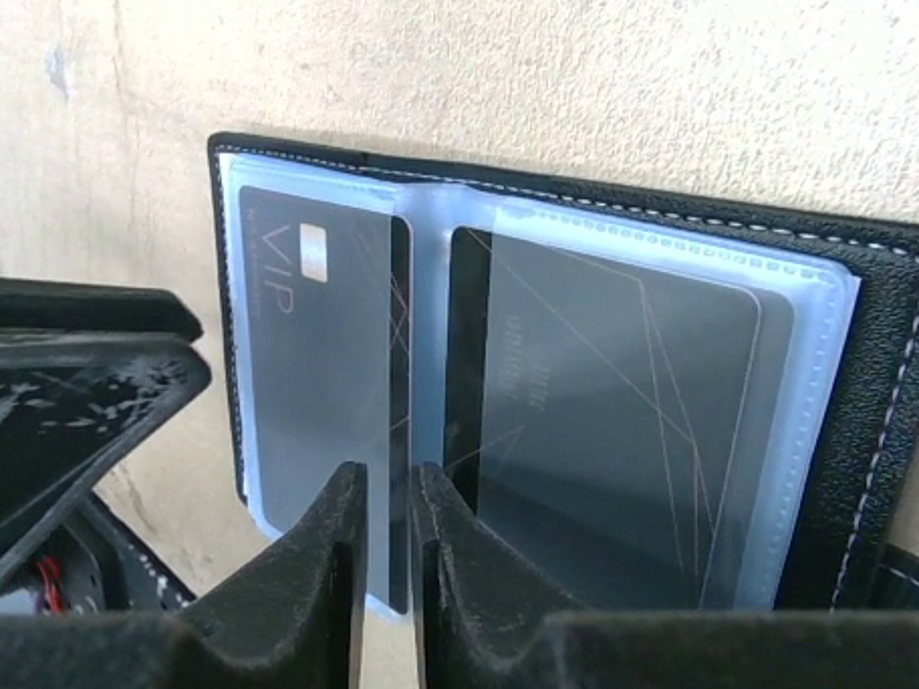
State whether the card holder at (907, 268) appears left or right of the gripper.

Should be right.

